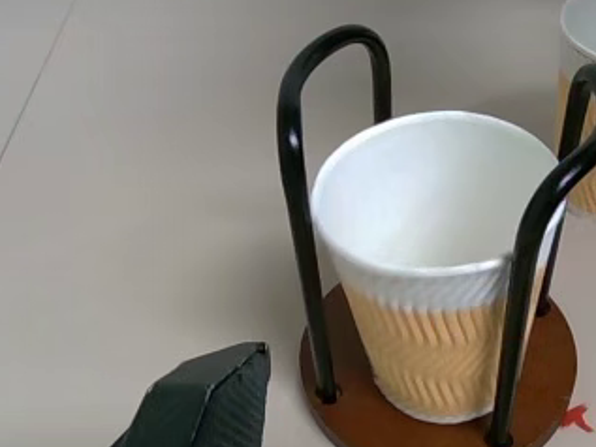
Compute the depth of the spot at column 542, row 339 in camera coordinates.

275 millimeters

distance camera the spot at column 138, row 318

316 millimeters

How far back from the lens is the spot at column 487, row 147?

239 millimeters

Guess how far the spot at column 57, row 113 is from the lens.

429 millimeters

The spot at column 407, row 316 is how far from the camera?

209 millimeters

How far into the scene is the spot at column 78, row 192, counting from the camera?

380 millimeters

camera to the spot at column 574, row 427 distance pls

253 millimeters

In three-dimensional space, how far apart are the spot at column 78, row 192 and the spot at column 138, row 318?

93 millimeters

